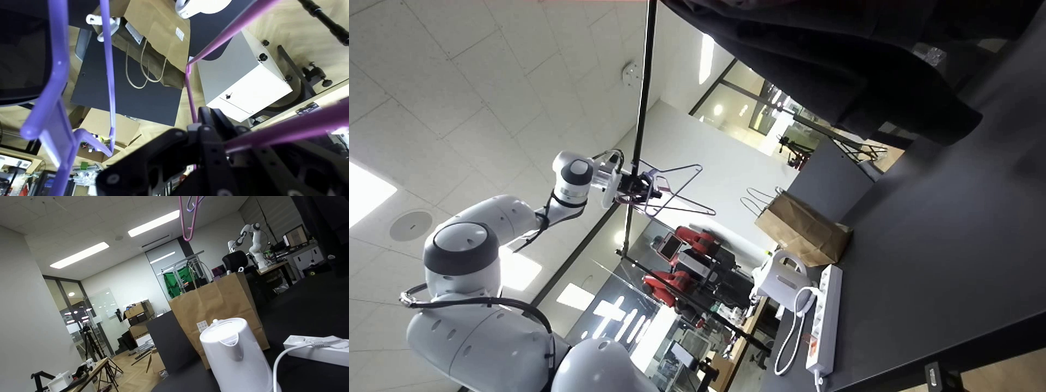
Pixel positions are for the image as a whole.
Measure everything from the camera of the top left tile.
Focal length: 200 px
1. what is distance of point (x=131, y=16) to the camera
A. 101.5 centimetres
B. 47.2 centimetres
B. 47.2 centimetres
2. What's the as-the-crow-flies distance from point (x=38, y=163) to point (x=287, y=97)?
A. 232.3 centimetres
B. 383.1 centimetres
A. 232.3 centimetres
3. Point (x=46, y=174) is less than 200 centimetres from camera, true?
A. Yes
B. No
B. No
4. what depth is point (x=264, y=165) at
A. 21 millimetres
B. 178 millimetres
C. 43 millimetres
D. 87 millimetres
D. 87 millimetres
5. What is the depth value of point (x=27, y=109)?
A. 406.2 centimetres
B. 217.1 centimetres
B. 217.1 centimetres
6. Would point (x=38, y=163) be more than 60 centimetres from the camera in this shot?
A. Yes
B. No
A. Yes
